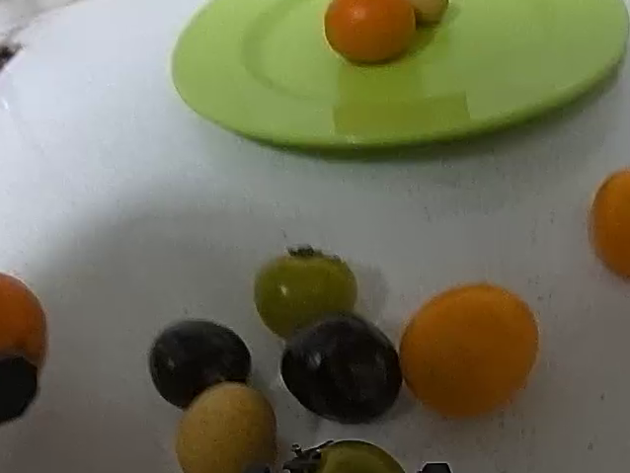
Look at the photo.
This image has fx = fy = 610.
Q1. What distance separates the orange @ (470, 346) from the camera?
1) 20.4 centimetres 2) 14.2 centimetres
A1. 2

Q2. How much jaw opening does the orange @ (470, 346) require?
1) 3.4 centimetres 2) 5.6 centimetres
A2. 1

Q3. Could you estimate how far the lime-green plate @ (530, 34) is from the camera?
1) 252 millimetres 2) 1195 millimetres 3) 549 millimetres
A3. 1

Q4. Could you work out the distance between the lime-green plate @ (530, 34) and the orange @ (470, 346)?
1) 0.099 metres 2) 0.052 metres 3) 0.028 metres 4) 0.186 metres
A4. 4

